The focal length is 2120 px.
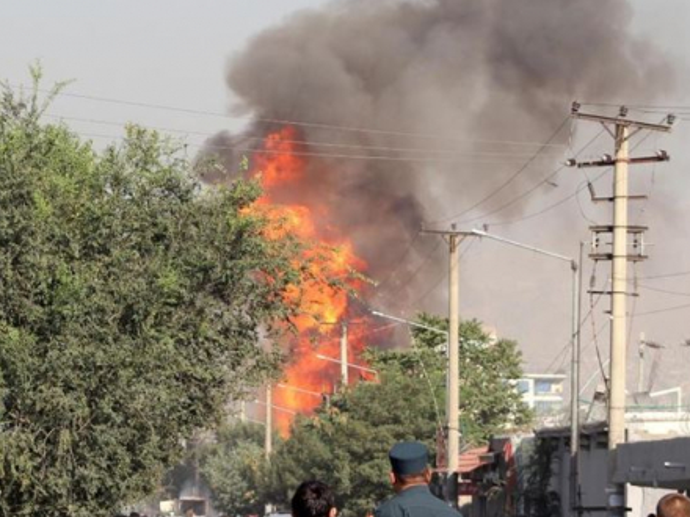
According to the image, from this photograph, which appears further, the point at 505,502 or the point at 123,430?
the point at 505,502

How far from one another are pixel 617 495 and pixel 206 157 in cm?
1179

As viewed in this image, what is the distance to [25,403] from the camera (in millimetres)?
40999

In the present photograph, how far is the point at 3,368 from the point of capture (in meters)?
41.3

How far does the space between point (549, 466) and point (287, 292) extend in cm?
1908

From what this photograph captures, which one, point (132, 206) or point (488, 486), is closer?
point (132, 206)

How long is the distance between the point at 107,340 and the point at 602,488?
802 inches

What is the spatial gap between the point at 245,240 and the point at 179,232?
59.1 inches

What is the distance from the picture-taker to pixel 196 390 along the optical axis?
43975 millimetres

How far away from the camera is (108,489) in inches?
1680

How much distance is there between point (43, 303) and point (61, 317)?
0.88 meters

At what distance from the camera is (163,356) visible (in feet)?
139

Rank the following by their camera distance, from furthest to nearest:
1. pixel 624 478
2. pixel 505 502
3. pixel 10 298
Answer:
1. pixel 505 502
2. pixel 624 478
3. pixel 10 298

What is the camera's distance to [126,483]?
42756 mm

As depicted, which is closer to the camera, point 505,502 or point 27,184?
point 27,184

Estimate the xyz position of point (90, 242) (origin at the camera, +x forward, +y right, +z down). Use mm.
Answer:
(42669, -5148, -332)

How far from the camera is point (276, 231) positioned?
1831 inches

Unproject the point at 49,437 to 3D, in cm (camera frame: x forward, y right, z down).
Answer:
(4167, -583, 354)

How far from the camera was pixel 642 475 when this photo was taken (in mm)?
48807

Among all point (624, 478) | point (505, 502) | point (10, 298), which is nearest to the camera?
point (10, 298)

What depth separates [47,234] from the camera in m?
41.4

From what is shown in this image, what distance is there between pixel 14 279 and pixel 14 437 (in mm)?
3080

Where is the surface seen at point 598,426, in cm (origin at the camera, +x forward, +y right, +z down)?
(5831, 693, 462)
